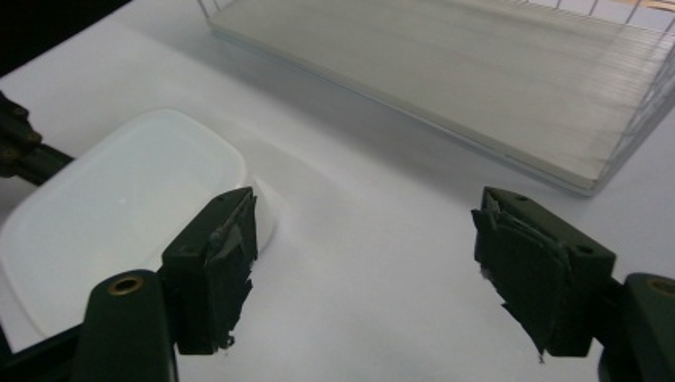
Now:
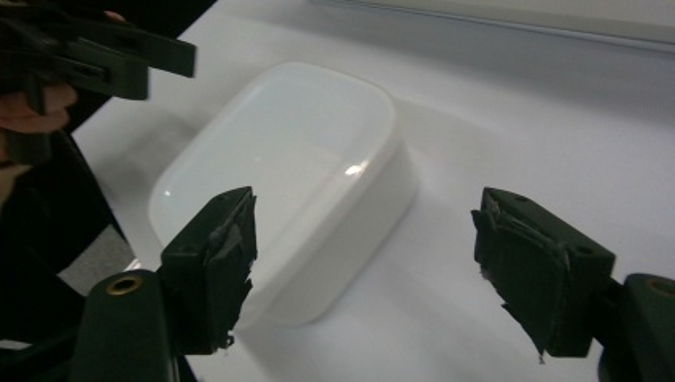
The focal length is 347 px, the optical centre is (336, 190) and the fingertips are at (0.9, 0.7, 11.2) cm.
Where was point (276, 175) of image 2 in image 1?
[145, 215]
